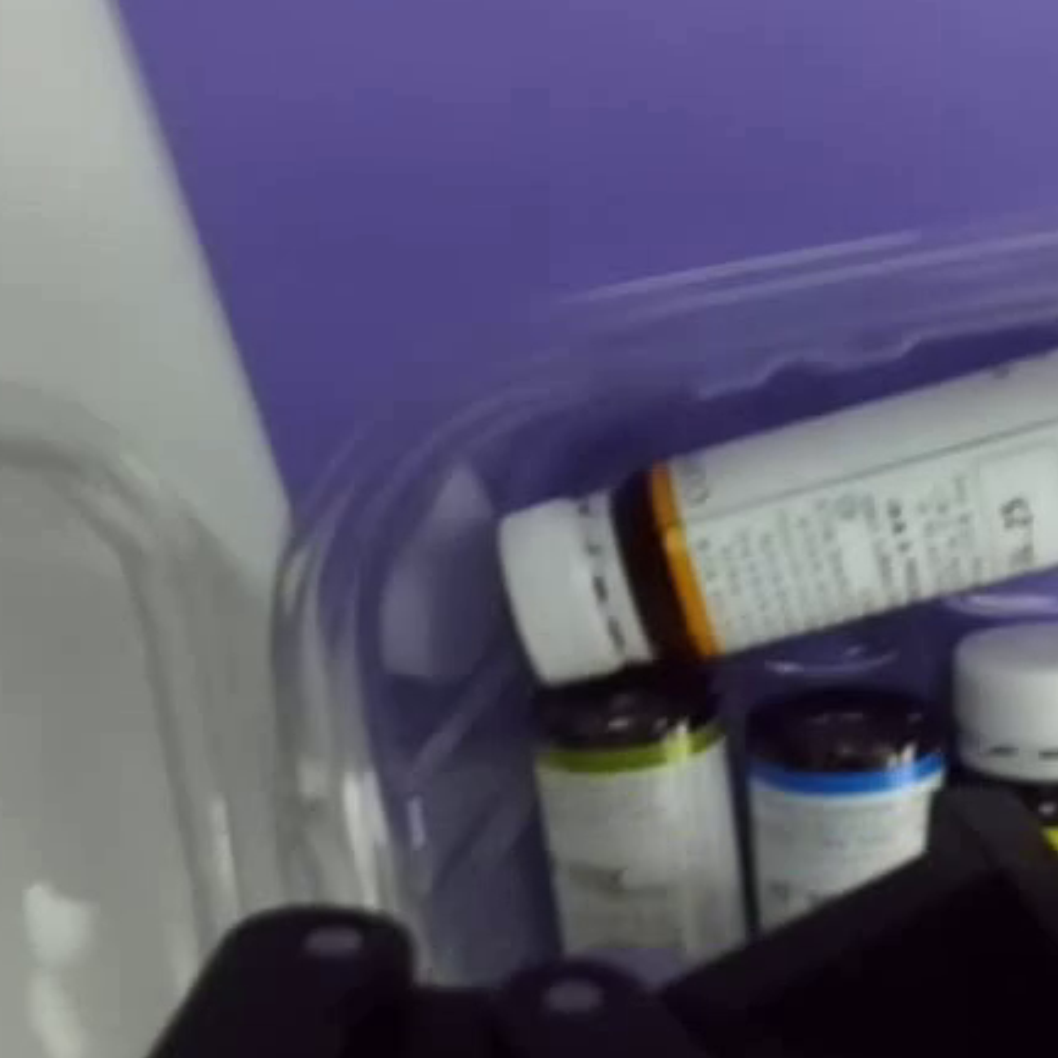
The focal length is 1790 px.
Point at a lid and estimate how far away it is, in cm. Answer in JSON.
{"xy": [1047, 678], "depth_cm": 20.7}
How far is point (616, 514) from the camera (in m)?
0.21
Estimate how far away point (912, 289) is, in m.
0.21
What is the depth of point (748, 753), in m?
0.22
